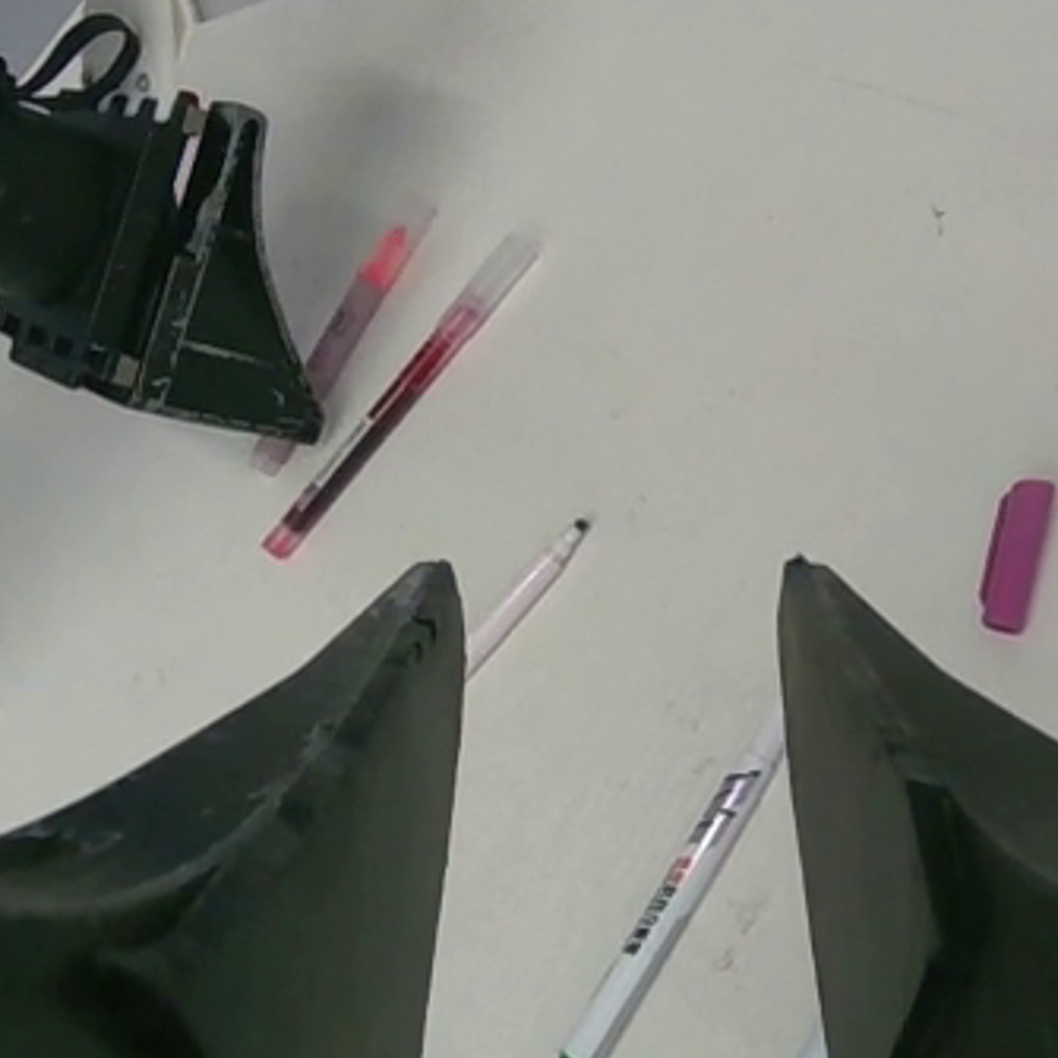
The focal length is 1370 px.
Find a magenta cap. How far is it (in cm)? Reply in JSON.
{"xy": [1012, 573], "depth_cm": 36.4}
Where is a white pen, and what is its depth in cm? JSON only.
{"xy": [538, 579], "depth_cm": 42.9}
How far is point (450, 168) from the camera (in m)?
0.53
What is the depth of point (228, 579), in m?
0.49
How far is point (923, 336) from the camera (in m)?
0.41
